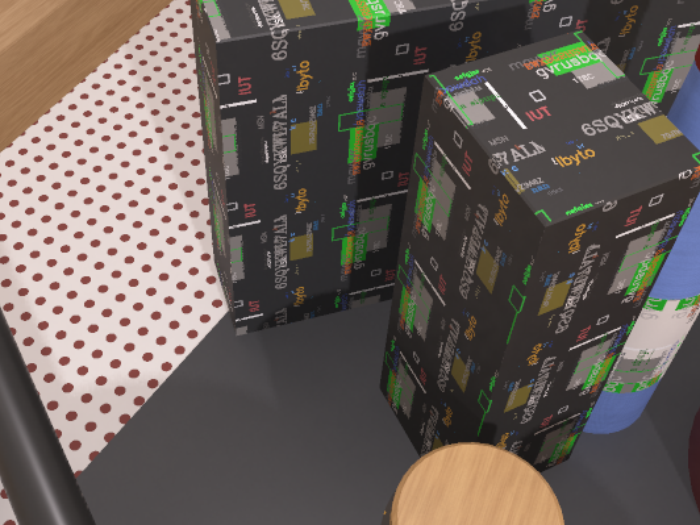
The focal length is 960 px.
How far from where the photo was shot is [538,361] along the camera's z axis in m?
0.37

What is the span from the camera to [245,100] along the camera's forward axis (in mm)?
386

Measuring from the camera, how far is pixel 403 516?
346 mm

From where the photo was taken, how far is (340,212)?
1.506ft

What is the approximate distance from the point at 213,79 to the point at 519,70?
0.12m

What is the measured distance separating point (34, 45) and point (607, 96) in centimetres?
65.6

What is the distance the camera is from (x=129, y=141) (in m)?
0.60

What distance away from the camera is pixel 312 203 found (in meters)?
0.45

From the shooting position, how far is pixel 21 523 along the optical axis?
0.32 metres

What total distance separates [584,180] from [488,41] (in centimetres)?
12.0

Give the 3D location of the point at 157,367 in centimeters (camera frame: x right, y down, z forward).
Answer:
(-9.9, 5.4, 49.9)

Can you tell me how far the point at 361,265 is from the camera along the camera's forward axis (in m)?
0.50

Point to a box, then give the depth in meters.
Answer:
(529,245), 0.305 meters

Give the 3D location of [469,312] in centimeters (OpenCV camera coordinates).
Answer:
(4.5, 1.9, 36.4)

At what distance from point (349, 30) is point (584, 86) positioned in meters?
0.10
